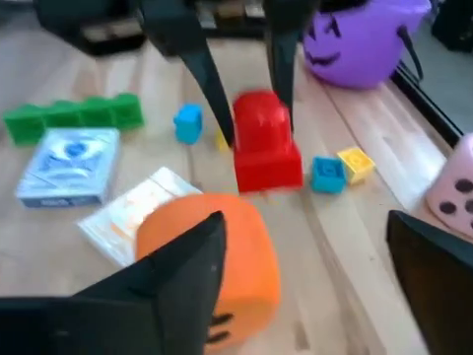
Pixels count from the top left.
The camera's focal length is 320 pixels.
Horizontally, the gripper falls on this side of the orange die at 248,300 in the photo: right
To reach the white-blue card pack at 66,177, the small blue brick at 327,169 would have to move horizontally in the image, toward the left.
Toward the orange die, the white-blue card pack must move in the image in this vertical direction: down.
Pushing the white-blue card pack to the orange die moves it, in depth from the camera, closer
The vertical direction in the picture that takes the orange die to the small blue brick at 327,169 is up.
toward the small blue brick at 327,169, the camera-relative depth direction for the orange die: farther
